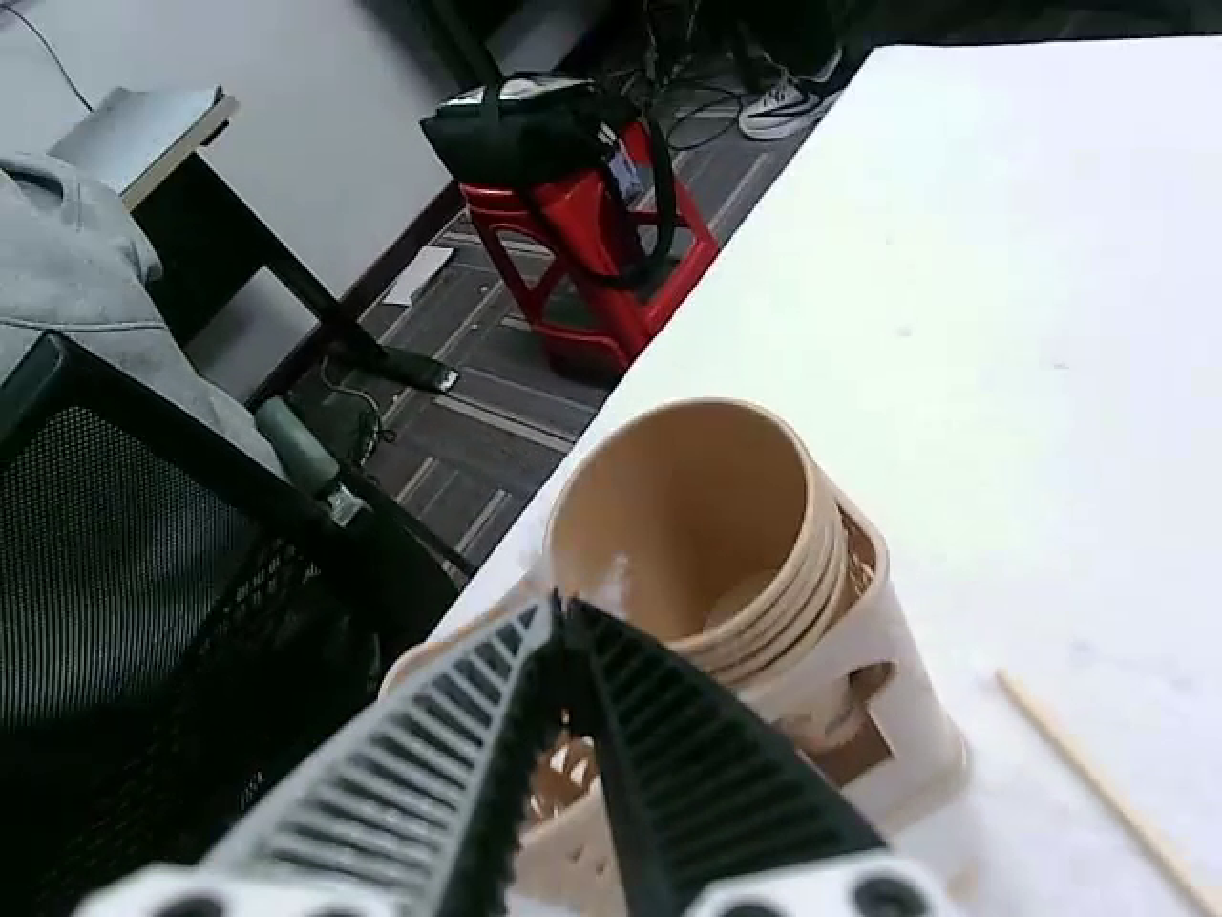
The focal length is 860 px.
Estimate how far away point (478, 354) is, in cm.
193.1
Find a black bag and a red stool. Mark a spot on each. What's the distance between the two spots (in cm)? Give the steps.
Black bag: pixel (537, 128), depth ≈ 134.6 cm
Red stool: pixel (579, 205), depth ≈ 143.0 cm
Offset in the image plane ≈ 11.2 cm
Depth offset = 143.0 - 134.6 = 8.4 cm
Total distance = √(offset in the image plane² + depth offset²) = √(11.2² + 8.4²) = 14.0 cm
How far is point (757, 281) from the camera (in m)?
0.536
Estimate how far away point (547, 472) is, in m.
1.609
